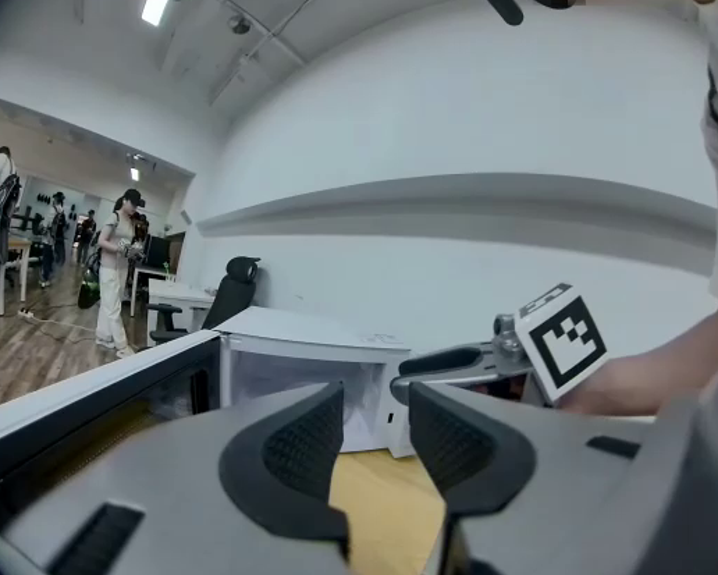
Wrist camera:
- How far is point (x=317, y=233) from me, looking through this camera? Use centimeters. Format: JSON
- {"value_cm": 109.8}
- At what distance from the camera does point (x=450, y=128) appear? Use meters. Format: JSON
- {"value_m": 0.569}
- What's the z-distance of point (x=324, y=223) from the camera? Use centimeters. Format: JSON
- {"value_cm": 107.6}
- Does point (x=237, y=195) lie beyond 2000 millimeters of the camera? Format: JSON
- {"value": false}
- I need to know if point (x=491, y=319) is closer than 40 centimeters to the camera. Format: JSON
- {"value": false}
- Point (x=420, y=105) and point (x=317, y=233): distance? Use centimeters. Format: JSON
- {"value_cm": 77.5}
